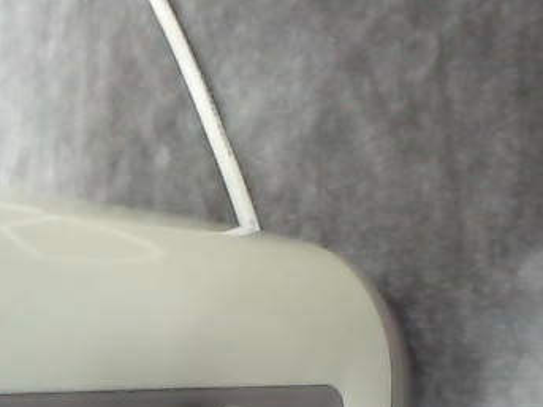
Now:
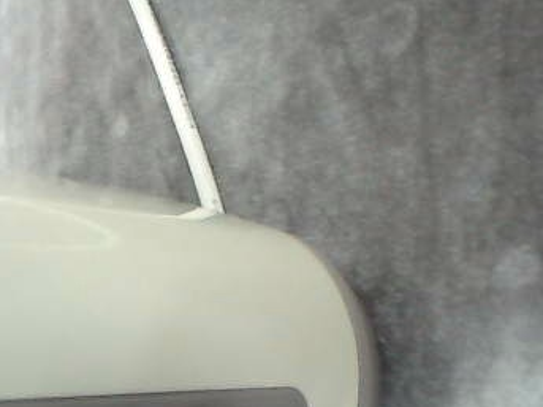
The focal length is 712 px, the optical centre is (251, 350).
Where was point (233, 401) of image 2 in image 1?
[272, 397]
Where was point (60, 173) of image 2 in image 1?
[107, 201]
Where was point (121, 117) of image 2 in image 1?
[162, 148]
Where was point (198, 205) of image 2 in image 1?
[237, 225]
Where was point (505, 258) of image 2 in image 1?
[527, 263]
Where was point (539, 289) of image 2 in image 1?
out of view
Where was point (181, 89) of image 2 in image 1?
[218, 120]
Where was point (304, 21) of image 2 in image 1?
[333, 52]
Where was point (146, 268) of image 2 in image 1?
[195, 278]
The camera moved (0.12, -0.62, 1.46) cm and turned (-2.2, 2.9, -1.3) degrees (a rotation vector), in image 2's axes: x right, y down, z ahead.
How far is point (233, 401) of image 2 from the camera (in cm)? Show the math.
In image 1: (272, 397)
Lens distortion: small
Without the rotation = (272, 397) rotated by (2.2, -2.9, 1.3) degrees = (235, 370)
Disparity in y = 370 − 401 = -31 px
Pixels from centre = 370 − 350 = 20 px
Depth = (focal length × move down − pixels from centre × move ahead) ÷ disparity = (712 × (-0.62) − 20 × 1.46) ÷ (-31) = (-441.44 − 29.2) ÷ (-31) = -470.64 ÷ (-31) = 15.2 cm
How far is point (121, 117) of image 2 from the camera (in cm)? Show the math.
In image 1: (162, 148)
Lens distortion: small
Without the rotation = (162, 148) rotated by (2.2, -2.9, 1.3) degrees = (129, 114)
Disparity in x = 129 − 121 = 8 px, too small to triangulate
Depth ≈ 29.9 cm
